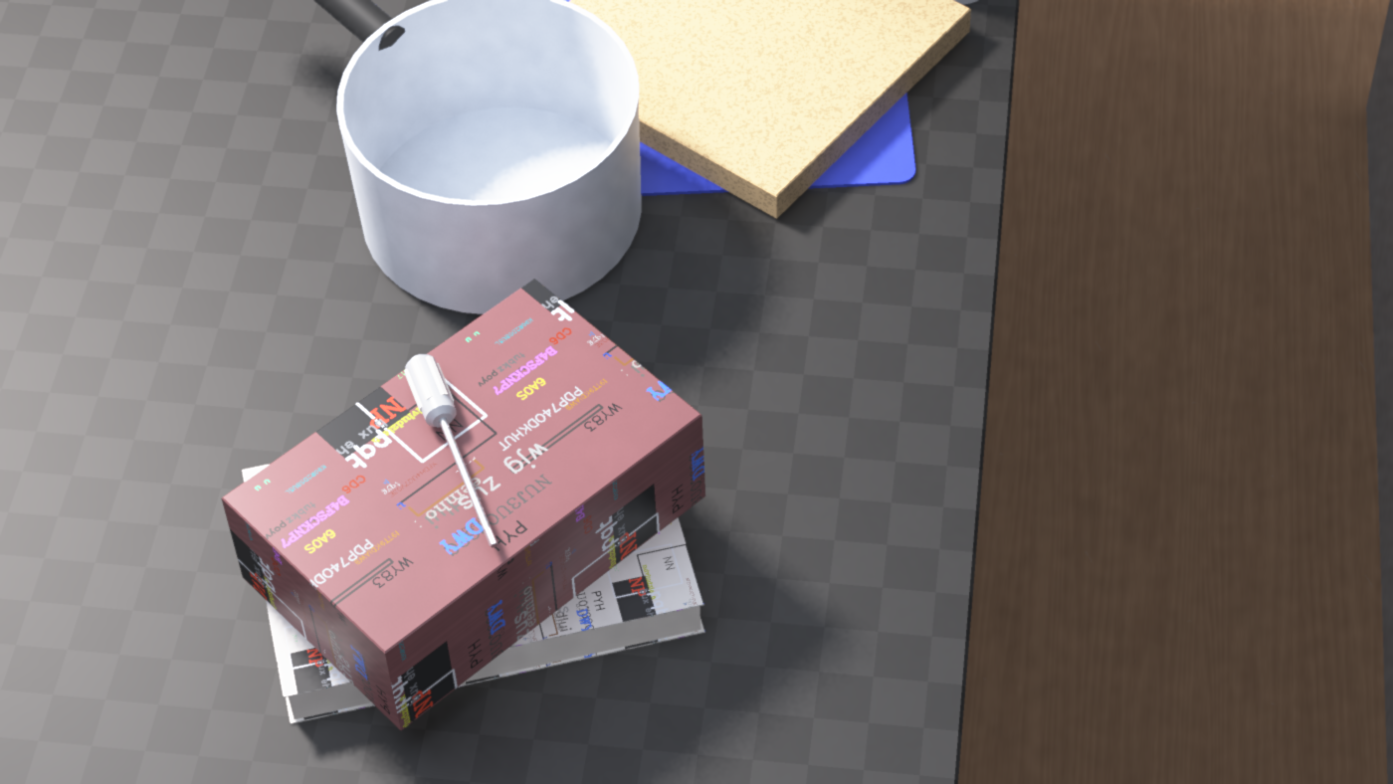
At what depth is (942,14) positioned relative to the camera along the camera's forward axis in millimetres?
1722

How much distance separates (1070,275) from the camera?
253.4cm

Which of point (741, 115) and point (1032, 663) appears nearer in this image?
point (741, 115)

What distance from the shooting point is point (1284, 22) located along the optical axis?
2.730m

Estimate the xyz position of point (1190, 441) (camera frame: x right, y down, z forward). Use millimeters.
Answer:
(423, 42, 2412)

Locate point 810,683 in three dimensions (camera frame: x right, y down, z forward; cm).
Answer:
(5.9, 15.0, 144.7)

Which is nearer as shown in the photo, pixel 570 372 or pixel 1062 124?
pixel 570 372

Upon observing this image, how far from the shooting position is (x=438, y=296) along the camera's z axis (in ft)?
5.265

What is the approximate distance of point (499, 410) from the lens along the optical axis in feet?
4.731

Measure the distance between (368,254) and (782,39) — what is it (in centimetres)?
28.7

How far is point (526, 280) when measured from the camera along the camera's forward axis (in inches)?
62.47

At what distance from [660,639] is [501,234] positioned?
24.9cm

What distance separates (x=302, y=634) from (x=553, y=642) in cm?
12.8

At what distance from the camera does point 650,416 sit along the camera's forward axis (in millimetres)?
1437

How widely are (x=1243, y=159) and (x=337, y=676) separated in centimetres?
142.2

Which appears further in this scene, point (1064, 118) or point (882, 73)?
point (1064, 118)

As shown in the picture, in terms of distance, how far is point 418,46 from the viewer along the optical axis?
164.8 cm
